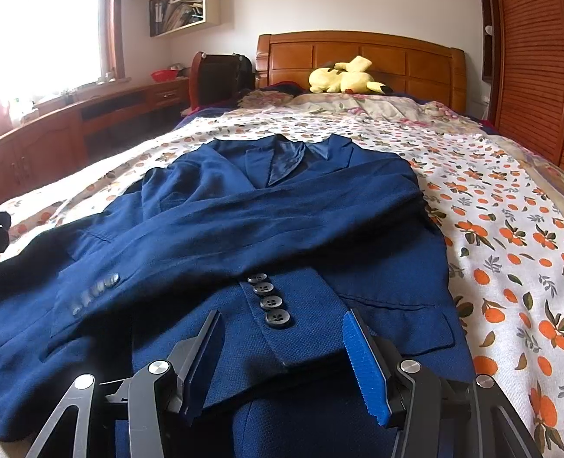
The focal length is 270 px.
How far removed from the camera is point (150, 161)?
56.7 cm

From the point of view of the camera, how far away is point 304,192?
32.7 cm

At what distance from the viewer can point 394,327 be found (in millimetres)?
156

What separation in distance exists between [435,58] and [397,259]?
188.2 centimetres

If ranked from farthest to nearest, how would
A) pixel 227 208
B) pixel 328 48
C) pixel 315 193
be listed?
pixel 328 48
pixel 315 193
pixel 227 208

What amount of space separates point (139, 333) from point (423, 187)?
0.431 m

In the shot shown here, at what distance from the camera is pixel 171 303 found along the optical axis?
170mm

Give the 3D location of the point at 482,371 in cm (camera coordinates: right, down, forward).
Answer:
(13.4, 9.2, 12.0)

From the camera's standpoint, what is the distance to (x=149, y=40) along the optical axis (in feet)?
5.332

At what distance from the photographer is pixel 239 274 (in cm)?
18.8

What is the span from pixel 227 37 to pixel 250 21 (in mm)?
234

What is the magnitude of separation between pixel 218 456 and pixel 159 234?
195 millimetres

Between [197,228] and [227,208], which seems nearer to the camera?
[197,228]

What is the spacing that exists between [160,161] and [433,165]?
61.3 centimetres

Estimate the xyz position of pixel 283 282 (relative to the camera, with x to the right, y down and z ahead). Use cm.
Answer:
(0.1, 3.7, 18.3)

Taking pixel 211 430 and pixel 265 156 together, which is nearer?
pixel 211 430

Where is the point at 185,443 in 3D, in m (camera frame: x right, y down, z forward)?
(-0.049, 0.104, 0.093)

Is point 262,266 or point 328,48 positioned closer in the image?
point 262,266

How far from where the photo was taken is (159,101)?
149.9 cm

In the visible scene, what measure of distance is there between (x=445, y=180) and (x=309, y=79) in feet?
4.702

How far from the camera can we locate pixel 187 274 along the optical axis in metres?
0.183

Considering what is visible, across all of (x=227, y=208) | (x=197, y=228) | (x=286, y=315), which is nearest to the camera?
(x=286, y=315)

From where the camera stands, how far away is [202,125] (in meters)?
1.032
